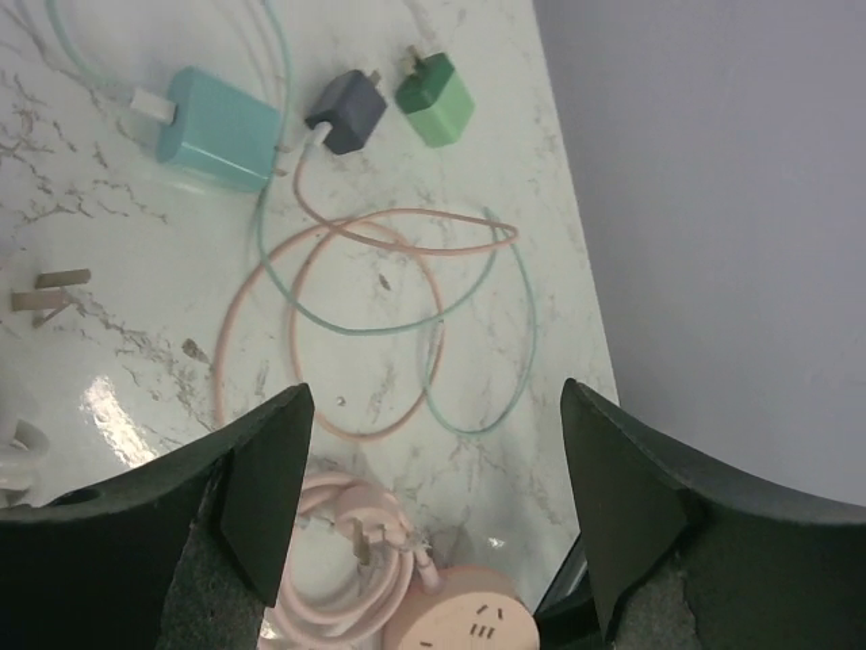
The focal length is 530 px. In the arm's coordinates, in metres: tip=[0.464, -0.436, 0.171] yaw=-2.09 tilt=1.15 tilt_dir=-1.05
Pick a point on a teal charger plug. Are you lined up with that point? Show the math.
Teal charger plug: pixel (221, 136)
Spot straight below the gripper: (196, 374)
Offset right in the picture ≈ -0.004 m
Offset up in the picture ≈ 0.106 m
Picture right, in the arm's axes = (cos(yaw), sin(yaw)) = (cos(-2.09), sin(-2.09)) = (-0.496, -0.868)
Picture up, in the arm's axes = (-sin(yaw), cos(yaw)) = (0.868, -0.496)
Move = offset right × picture right + offset up × picture up = -0.004 × (-0.496, -0.868) + 0.106 × (0.868, -0.496) = (0.094, -0.049) m
Target = tip + move = (0.464, -0.436) + (0.094, -0.049) = (0.558, -0.485) m
Length of the move = √(0.094² + (-0.049)²) = 0.106 m
Lined up (within 0.02 m)? 0.106 ≥ 0.02, so no
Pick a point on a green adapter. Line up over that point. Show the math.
Green adapter: pixel (435, 100)
Spot straight below the gripper: (196, 374)
Offset right in the picture ≈ 0.134 m
Offset up in the picture ≈ 0.168 m
Picture right, in the arm's axes = (cos(yaw), sin(yaw)) = (cos(-2.09), sin(-2.09)) = (-0.496, -0.868)
Picture up, in the arm's axes = (-sin(yaw), cos(yaw)) = (0.868, -0.496)
Move = offset right × picture right + offset up × picture up = 0.134 × (-0.496, -0.868) + 0.168 × (0.868, -0.496) = (0.079, -0.200) m
Target = tip + move = (0.464, -0.436) + (0.079, -0.200) = (0.543, -0.636) m
Length of the move = √(0.079² + (-0.200)²) = 0.215 m
Lined up to begin with (within 0.02 m)? 0.215 ≥ 0.02, so no
